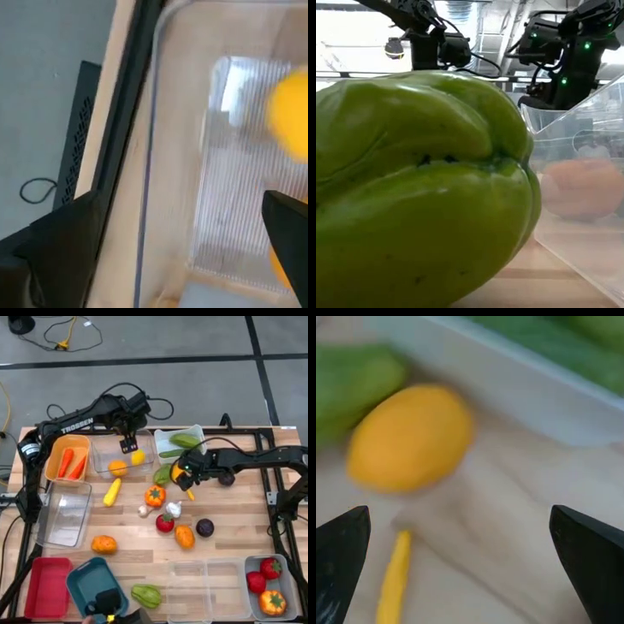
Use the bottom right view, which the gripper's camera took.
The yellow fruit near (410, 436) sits 5.7 inches from the camera.
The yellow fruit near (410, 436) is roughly 2.1 inches across.
